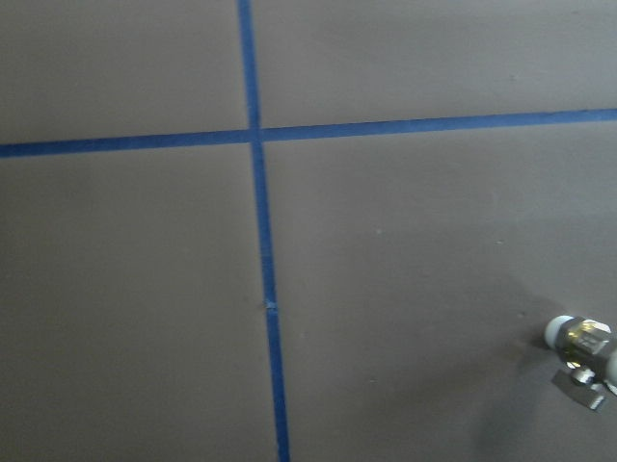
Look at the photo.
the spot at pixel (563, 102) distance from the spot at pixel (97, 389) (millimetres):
429
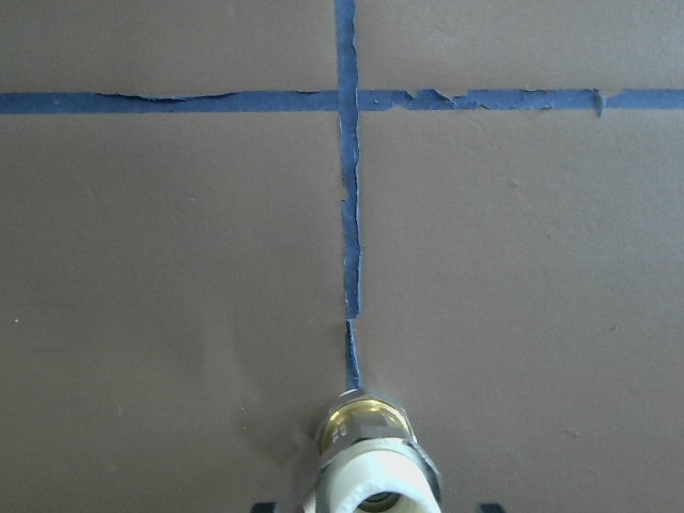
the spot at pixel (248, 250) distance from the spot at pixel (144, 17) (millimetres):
119
